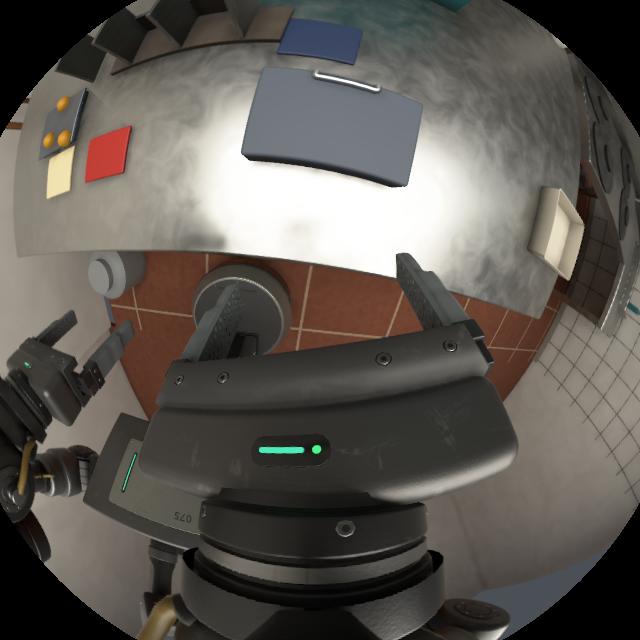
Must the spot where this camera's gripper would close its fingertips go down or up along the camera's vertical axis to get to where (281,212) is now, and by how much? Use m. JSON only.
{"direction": "up", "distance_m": 0.128}

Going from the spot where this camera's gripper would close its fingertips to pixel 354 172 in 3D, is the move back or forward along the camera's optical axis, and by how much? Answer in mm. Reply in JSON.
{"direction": "forward", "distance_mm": 91}

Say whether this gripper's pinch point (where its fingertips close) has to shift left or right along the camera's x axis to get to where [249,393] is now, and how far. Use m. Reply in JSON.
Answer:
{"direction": "left", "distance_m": 0.018}

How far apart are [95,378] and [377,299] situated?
136.6cm

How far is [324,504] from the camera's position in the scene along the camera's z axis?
3.1 centimetres

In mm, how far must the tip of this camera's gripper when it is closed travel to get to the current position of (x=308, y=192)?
204

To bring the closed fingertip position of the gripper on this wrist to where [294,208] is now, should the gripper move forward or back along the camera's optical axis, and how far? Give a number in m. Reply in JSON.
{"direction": "forward", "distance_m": 0.143}

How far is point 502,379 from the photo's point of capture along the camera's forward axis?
6.801 feet

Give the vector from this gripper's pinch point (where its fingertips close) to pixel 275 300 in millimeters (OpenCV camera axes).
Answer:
(-205, -63, 870)

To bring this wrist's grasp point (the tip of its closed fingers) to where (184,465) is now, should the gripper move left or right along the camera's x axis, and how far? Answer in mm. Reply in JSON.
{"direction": "left", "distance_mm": 33}

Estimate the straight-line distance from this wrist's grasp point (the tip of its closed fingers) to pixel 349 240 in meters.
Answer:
0.204

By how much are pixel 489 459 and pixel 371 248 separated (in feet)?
1.109

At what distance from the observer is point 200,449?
4.6cm

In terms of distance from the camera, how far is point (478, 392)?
43 millimetres

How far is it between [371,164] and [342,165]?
0.122ft

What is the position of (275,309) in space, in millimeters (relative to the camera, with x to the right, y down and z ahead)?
(-212, -50, 1041)

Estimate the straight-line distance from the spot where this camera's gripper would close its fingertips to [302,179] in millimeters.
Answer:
212

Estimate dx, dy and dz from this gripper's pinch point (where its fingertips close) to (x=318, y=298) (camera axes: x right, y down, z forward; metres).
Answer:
(-0.006, -0.099, 1.164)

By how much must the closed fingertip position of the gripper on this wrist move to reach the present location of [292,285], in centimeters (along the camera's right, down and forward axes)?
(-15.5, -17.0, 110.7)

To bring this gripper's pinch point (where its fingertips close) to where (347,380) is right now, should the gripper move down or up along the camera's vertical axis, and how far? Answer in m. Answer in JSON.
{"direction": "down", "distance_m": 0.044}
